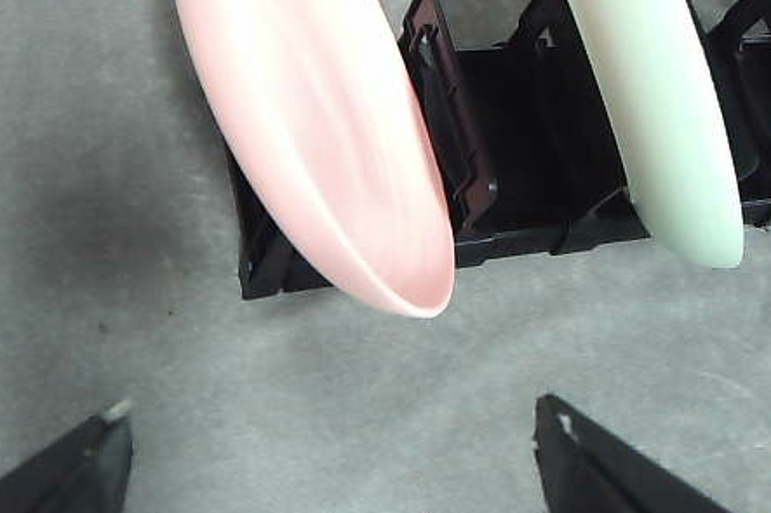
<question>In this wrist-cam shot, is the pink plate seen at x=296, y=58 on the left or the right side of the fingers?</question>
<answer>Left.</answer>
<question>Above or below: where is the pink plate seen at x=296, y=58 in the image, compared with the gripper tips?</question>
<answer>Above.</answer>
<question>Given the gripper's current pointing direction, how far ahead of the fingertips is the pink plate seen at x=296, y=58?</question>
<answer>Approximately 23.5 centimeters.</answer>
